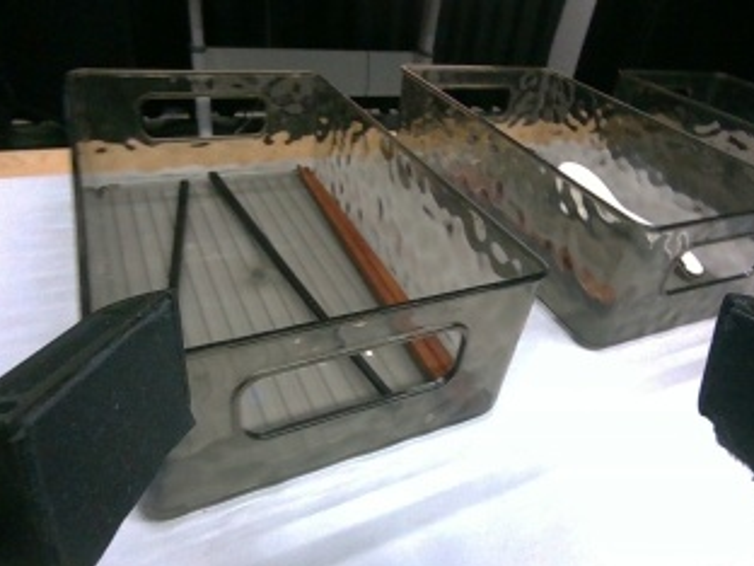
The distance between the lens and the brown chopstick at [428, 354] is 9.9 in.
